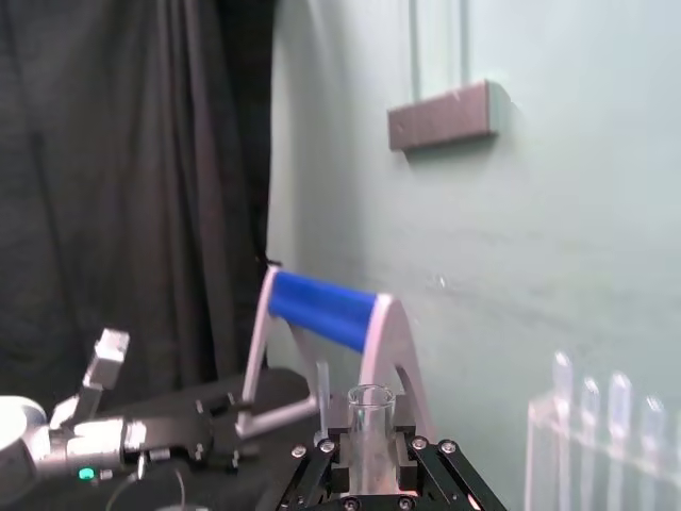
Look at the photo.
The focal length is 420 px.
Measured from the camera, the closer of the spot at pixel (291, 251) and the spot at pixel (209, 240) is the spot at pixel (209, 240).
Along the camera's viewing axis, the spot at pixel (60, 216) is 44 inches out.
As for the spot at pixel (232, 219) and the spot at pixel (483, 129), the farther away is the spot at pixel (232, 219).
The camera sees the spot at pixel (595, 369) at a depth of 26 inches.
Relative to the camera, the spot at pixel (83, 194) sits at a depth of 45 inches.
The Euclidean distance from the spot at pixel (83, 194) to the spot at pixel (60, 216) measures 3 inches.
Going straight from the spot at pixel (595, 369) to the spot at pixel (291, 251) covers 40 inches.
